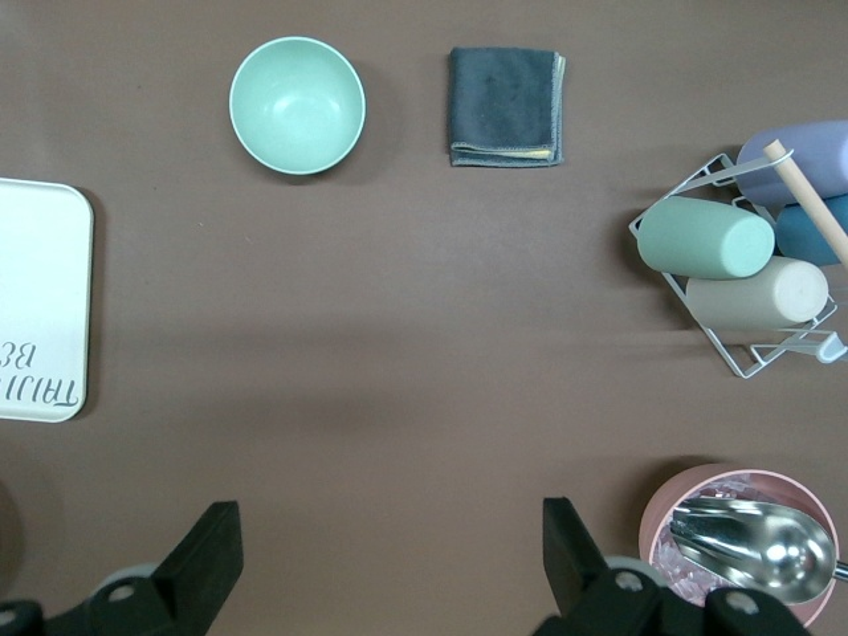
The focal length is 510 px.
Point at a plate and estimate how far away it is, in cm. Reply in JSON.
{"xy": [45, 217], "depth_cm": 56.0}
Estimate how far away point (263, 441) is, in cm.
59.0
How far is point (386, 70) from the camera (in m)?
0.56
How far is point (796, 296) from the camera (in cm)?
43.5
